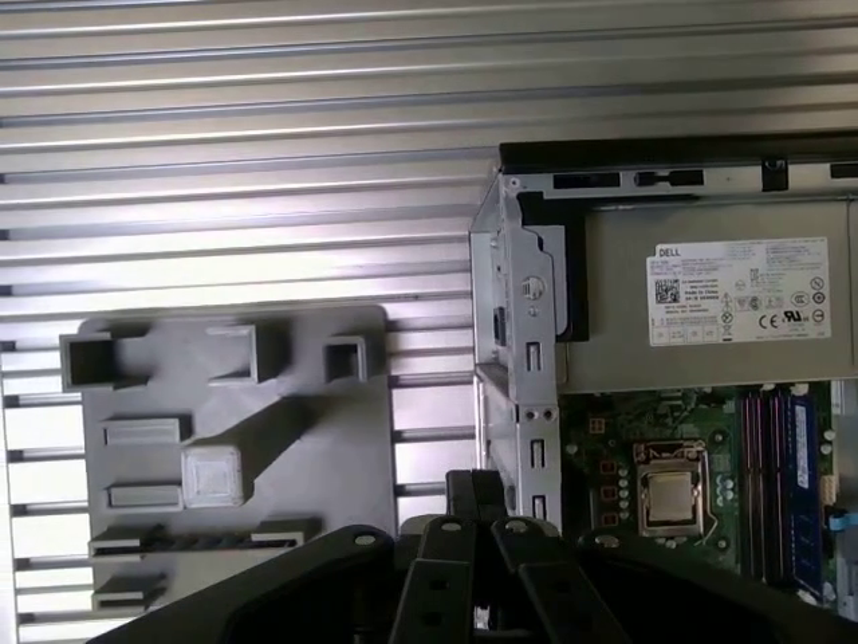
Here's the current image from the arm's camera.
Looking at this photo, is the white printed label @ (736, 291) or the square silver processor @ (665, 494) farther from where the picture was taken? I think the square silver processor.
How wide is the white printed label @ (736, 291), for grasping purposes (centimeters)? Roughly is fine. I'd estimate 4cm.
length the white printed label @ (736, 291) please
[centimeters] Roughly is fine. Around 8cm, longest side.
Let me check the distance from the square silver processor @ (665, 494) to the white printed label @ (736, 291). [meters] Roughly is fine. Around 0.19m.
